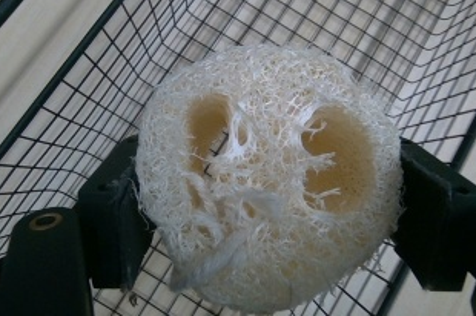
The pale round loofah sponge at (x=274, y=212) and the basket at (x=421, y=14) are 22 centimeters apart.
